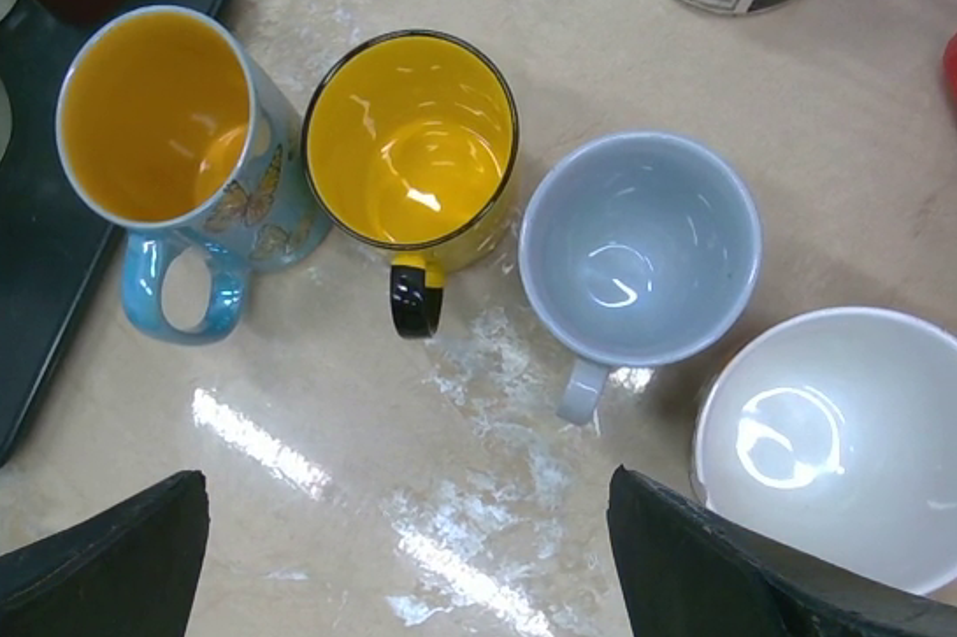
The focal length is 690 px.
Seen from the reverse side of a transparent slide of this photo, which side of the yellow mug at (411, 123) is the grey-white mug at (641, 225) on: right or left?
left
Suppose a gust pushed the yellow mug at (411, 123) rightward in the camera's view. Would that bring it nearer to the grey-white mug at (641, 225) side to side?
yes
